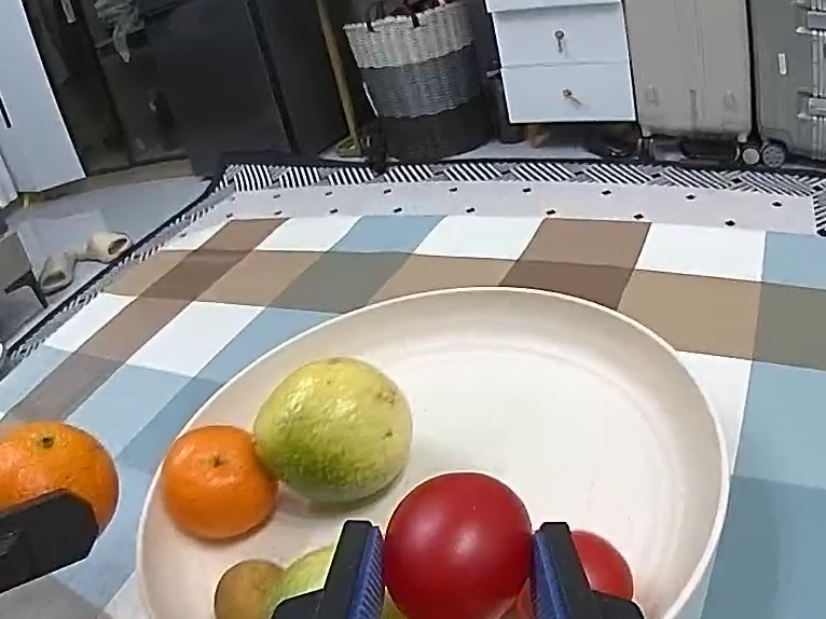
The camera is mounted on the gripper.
Suppose you list the objects from nearest to farthest relative to the camera. Is the small red tomato seen at (458, 550) listed earlier than the yellow-green citrus fruit seen at (332, 428)?
(A) yes (B) no
Answer: (A) yes
To drag the small red tomato seen at (458, 550) away from the yellow-green citrus fruit seen at (332, 428), should I pull it rightward in the picture?
(A) no (B) yes
Answer: (B) yes
Suppose one were moved onto the camera's line of sight to the other, both keeping their distances. Which of the small red tomato seen at (458, 550) or the yellow-green citrus fruit seen at (332, 428) would be blocked?
(A) the small red tomato (B) the yellow-green citrus fruit
Answer: (B) the yellow-green citrus fruit
Of the small red tomato seen at (458, 550) or the yellow-green citrus fruit seen at (332, 428), which would a left-moving sweep hit last?
(A) the yellow-green citrus fruit (B) the small red tomato
Answer: (A) the yellow-green citrus fruit
